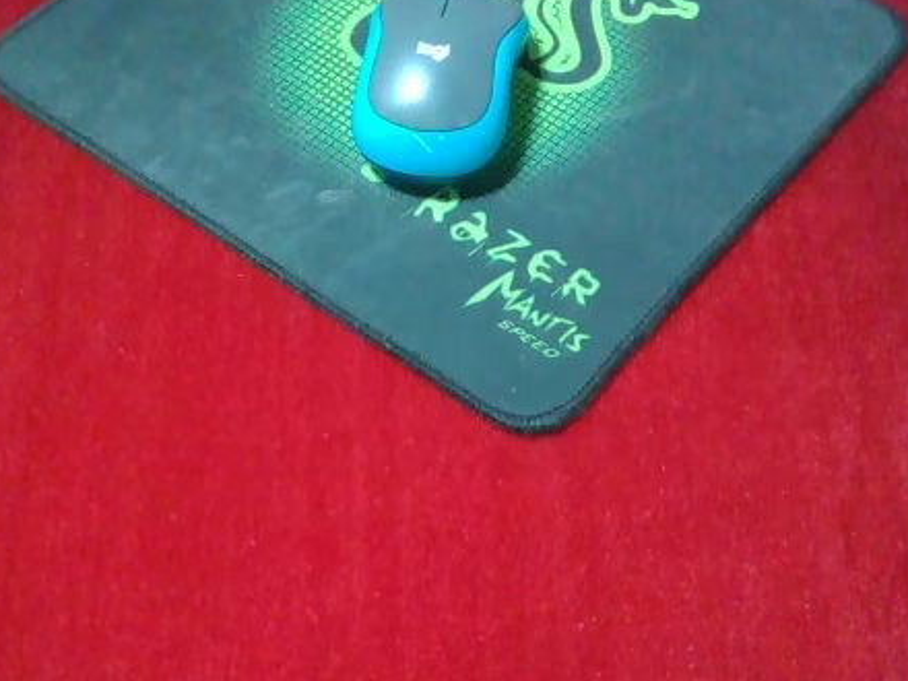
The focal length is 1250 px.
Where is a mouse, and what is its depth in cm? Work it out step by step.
Position in the image: (436, 85)
Edge pixels: (359, 62), (510, 96)
Size in pixels = √((510 − 359)² + (96 − 62)²) = 155 px
Actual size ≈ 5.4 cm
Depth = focal length × actual size / size in pixels = 1250 × 5.4 / 155 = 43.5 cm
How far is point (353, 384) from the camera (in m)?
0.41
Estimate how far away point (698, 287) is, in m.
0.42
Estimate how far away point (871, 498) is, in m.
0.38
